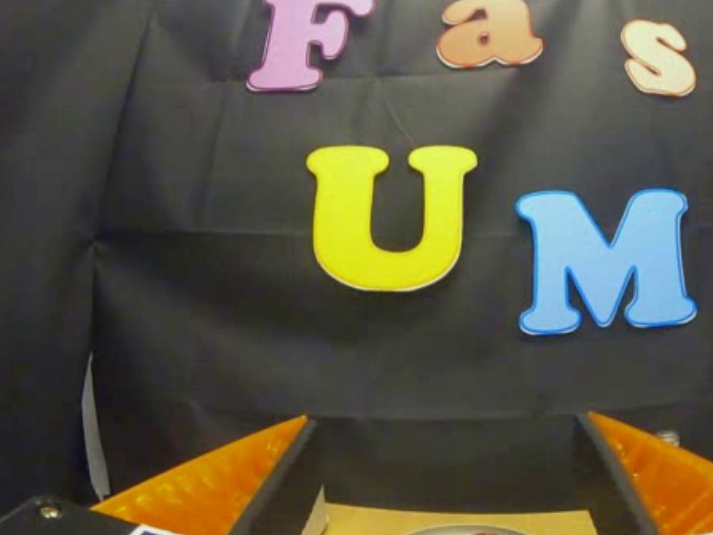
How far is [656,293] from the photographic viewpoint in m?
0.79

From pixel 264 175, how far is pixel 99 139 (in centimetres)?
42.2

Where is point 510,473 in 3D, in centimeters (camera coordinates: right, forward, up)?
(24.4, 80.0, -42.1)

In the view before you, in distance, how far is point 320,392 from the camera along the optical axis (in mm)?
890

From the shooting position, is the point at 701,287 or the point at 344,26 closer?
the point at 701,287

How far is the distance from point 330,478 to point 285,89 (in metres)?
0.87

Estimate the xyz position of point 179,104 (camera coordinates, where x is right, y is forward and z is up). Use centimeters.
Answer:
(-41.1, 104.4, 39.5)

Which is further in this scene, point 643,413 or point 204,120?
point 204,120

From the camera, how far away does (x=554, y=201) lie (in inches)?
33.81

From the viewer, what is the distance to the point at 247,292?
0.94m

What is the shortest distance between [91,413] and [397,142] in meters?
0.92

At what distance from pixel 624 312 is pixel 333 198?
57.6cm

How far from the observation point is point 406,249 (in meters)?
0.90

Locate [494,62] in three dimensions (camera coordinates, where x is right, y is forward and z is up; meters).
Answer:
(0.267, 0.930, 0.472)

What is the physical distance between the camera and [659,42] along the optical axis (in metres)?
0.87

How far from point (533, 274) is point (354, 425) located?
439 mm

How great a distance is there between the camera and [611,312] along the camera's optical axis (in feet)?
2.65

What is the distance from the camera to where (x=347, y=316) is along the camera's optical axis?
35.47 inches

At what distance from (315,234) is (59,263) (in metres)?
0.54

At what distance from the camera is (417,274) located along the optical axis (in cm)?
88.7
